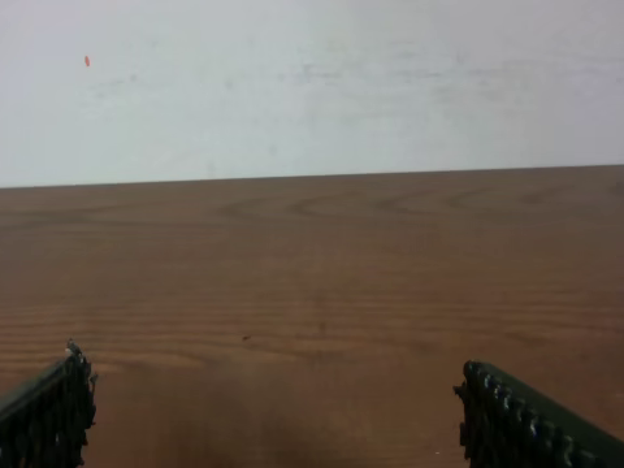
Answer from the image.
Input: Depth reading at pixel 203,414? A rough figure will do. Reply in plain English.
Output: That's 28 centimetres.
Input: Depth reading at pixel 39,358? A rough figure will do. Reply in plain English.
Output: That's 31 centimetres.
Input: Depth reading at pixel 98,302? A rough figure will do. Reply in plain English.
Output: That's 37 centimetres.
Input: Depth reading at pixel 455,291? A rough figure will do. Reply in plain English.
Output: That's 40 centimetres.
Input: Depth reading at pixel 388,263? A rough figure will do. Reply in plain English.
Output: That's 44 centimetres.
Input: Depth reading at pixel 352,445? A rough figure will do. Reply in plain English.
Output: That's 27 centimetres.
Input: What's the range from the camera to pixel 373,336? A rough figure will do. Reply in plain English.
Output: Somewhere near 35 centimetres.
